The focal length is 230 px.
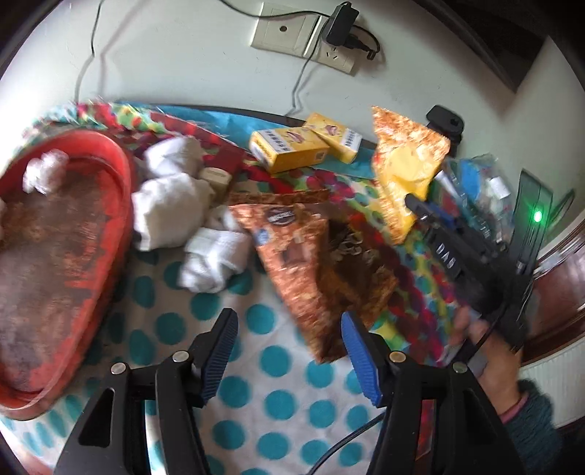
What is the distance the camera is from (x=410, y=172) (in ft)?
0.672

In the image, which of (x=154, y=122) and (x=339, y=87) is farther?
(x=339, y=87)

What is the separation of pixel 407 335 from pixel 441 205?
23.2cm

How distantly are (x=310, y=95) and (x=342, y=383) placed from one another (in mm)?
414

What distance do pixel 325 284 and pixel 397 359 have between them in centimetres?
7.7

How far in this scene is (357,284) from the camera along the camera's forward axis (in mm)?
166

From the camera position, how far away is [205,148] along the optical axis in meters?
0.245

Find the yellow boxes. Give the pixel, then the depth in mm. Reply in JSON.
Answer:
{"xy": [289, 149], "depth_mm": 236}

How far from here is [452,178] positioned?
35.6 centimetres

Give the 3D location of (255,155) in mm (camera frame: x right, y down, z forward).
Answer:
(-41, -118, 253)

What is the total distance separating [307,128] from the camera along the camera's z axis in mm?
277

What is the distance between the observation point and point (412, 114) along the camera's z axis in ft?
1.133

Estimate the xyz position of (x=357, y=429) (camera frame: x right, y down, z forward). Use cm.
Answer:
(5.6, 14.5, 13.6)

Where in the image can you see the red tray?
[62,255]

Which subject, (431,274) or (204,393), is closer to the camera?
(204,393)

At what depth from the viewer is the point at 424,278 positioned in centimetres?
24.3

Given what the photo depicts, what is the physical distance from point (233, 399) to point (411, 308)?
196mm

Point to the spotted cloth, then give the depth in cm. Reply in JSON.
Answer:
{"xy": [278, 402], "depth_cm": 13.6}

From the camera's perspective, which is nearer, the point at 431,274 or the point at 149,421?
the point at 149,421

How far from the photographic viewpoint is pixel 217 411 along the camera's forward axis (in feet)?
0.394
